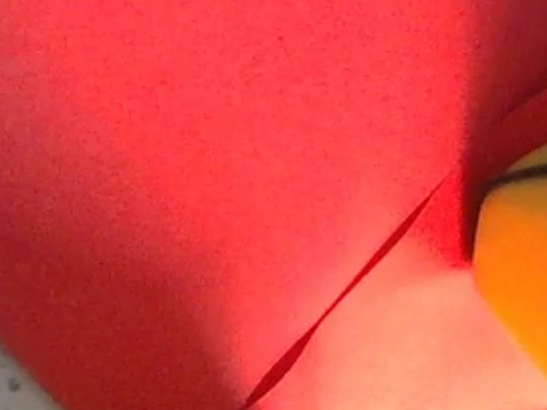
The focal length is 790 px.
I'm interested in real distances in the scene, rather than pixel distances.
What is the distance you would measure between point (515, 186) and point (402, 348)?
25 millimetres

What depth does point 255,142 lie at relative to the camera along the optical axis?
0.257ft

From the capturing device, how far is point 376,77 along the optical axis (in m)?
0.085

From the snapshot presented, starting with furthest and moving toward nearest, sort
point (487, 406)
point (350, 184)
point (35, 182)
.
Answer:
1. point (487, 406)
2. point (350, 184)
3. point (35, 182)

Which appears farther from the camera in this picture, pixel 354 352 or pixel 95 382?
pixel 354 352

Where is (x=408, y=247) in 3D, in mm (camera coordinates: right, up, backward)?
(16, -5, -96)

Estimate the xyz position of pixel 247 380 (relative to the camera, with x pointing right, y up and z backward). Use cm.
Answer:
(-0.3, -1.9, -8.7)

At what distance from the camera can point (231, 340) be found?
0.084 metres

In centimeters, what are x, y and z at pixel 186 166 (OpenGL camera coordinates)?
(-0.8, 0.4, -7.4)

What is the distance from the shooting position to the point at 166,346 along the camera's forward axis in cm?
7.9

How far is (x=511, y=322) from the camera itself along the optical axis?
3.79 inches

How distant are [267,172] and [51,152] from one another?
0.023 meters

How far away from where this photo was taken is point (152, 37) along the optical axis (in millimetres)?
69

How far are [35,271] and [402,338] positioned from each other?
1.96 inches

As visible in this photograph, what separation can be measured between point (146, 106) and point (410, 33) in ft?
0.106

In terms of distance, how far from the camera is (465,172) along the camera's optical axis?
0.320 feet

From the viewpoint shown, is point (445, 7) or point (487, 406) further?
point (487, 406)

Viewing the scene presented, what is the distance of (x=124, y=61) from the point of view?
0.222ft

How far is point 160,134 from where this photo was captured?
0.072m

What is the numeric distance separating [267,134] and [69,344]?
0.092ft

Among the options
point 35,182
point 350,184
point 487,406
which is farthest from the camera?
point 487,406

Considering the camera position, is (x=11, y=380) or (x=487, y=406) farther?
(x=487, y=406)
